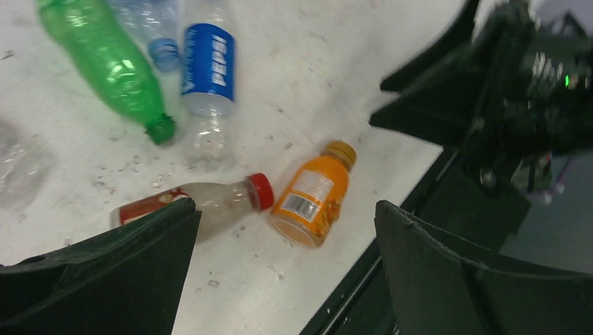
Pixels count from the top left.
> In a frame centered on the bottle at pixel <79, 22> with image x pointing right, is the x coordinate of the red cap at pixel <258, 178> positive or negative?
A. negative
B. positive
B. positive
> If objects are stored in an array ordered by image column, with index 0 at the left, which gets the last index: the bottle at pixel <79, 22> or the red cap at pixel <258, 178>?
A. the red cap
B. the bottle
A. the red cap
